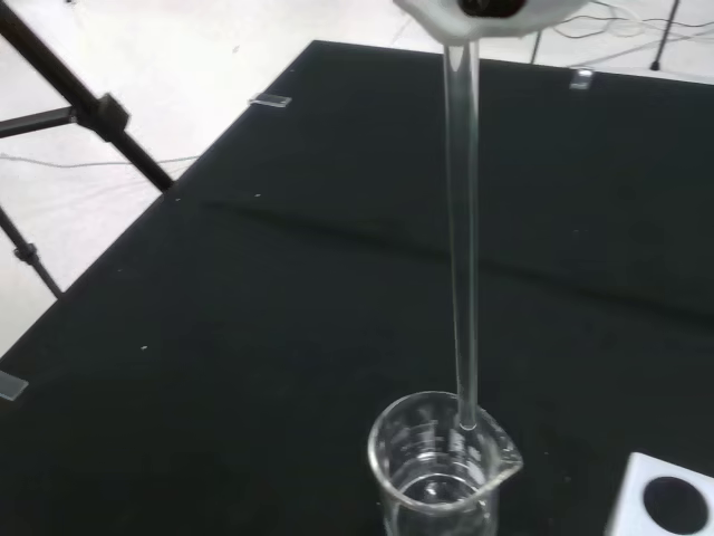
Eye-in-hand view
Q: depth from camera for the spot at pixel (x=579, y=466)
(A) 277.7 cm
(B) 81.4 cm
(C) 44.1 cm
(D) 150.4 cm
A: C
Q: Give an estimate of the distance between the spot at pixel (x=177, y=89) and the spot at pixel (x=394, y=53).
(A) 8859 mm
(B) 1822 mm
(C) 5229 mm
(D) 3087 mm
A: B
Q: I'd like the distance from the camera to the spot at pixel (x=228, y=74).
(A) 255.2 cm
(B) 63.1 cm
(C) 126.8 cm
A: A
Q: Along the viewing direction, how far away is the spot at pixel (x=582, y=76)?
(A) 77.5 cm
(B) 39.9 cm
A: A
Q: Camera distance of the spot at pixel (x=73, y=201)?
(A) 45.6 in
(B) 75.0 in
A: B
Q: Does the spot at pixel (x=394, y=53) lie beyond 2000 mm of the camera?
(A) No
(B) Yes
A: A
